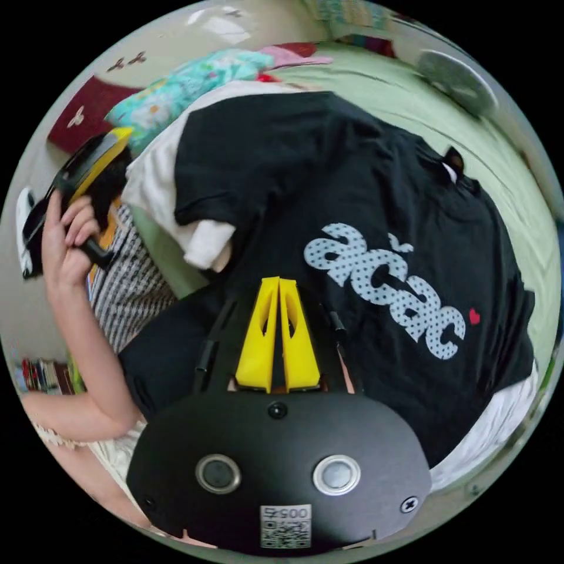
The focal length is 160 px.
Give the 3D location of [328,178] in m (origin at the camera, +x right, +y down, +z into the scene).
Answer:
(0.082, -0.185, 0.244)

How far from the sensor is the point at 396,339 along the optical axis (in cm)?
22.8

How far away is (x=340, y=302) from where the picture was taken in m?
0.255

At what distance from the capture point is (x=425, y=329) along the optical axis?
8.57 inches

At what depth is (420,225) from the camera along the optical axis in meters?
0.232

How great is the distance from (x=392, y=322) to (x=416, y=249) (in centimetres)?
13.9

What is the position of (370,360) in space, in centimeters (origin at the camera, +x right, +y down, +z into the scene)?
(14.9, 12.5, 23.6)

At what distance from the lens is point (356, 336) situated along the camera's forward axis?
0.247m

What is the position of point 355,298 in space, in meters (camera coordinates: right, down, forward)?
(0.119, 0.022, 0.249)

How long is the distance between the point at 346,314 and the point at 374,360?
9.5 centimetres

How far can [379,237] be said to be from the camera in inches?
9.65

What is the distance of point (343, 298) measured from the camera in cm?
25.3

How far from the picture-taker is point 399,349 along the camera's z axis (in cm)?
22.6

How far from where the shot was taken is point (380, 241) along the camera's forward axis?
0.245m
